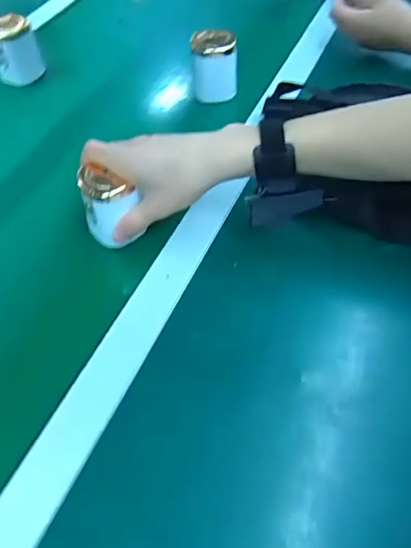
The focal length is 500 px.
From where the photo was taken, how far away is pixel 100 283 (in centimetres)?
53.3

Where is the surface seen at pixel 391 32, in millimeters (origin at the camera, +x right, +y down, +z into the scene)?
(246, -318, 643)

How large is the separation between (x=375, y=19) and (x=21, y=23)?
1.515ft

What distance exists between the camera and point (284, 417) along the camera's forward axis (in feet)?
1.391

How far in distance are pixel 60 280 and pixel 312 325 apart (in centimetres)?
26.1

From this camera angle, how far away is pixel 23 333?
507mm

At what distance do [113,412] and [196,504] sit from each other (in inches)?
3.71

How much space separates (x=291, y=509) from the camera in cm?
38.8

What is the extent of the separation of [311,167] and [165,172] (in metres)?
0.126

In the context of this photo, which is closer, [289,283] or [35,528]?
[35,528]

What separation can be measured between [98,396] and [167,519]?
0.107 meters

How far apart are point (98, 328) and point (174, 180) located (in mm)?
190

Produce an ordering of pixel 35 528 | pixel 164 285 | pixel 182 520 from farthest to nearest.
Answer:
pixel 164 285
pixel 182 520
pixel 35 528

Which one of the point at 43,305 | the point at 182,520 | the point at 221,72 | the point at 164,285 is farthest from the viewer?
the point at 221,72

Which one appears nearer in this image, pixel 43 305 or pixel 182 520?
pixel 182 520

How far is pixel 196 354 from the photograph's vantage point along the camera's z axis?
43.7 centimetres

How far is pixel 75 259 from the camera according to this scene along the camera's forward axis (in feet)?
1.732

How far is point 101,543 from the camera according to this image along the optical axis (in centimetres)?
35.3

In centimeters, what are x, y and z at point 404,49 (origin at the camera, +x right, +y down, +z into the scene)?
(26.8, -30.1, 65.4)

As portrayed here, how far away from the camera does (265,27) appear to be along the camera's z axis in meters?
1.110

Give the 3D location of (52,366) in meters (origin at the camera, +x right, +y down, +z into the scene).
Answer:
(-0.155, 0.093, 0.509)

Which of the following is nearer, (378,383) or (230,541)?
(230,541)

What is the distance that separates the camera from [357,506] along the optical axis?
38.8 centimetres
